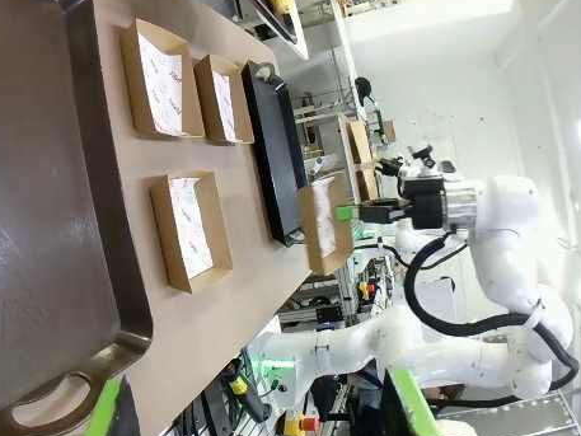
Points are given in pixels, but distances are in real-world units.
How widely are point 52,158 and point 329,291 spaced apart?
238.2 cm

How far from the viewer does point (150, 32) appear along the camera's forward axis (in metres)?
0.547

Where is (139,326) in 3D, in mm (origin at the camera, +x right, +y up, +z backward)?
(-149, -106, -429)

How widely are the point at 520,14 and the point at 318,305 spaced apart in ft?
10.789

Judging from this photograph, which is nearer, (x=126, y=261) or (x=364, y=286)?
(x=126, y=261)

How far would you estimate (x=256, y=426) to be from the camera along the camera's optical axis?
1.002m

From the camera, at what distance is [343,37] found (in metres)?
3.855

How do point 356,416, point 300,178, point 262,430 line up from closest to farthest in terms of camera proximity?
point 262,430 → point 300,178 → point 356,416

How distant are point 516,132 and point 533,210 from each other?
13.353ft

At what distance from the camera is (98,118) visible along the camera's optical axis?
416 mm

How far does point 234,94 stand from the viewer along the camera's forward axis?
0.815m

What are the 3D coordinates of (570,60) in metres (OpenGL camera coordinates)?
(2.172, 1.231, -2.971)

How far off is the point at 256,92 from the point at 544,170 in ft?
12.670

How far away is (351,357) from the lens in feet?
3.496

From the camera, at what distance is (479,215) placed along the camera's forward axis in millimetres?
700

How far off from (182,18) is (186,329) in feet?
1.567

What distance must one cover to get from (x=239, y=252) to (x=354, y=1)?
13.628ft

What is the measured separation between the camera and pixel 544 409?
3.793 meters

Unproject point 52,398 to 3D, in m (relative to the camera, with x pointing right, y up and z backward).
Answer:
(-0.190, -0.144, -0.315)

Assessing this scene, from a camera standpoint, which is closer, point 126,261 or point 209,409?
point 126,261

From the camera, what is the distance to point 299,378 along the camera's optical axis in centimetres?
109.0

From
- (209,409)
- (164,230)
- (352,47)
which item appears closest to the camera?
(164,230)

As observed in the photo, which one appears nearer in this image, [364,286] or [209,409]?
[209,409]
